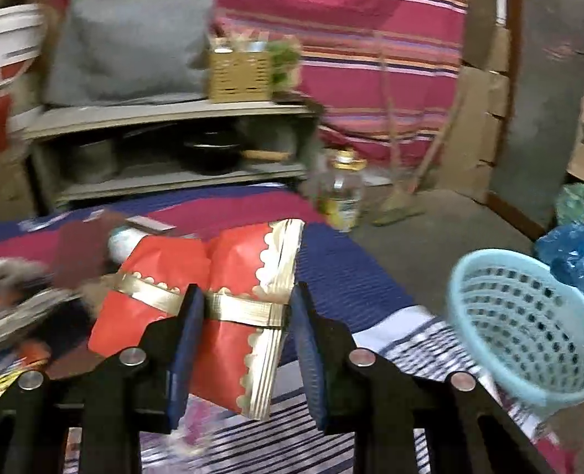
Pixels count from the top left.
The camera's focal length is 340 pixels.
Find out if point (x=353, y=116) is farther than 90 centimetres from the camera Yes
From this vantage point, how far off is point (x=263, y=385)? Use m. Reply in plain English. From the viewpoint of this photo, point (x=263, y=385) is 0.113 metres away.
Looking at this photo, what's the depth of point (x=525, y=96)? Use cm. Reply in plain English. The distance from the camera to point (x=525, y=96) is 126.5 centimetres.
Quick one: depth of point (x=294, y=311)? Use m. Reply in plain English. From the lens, point (x=294, y=311) is about 0.111 metres away.
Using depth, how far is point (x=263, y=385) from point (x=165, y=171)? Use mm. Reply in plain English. Point (x=263, y=385) and point (x=165, y=171) are 881 millimetres apart.
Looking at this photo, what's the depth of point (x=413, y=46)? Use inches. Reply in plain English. Looking through the camera, point (x=413, y=46) is about 51.0 inches away.
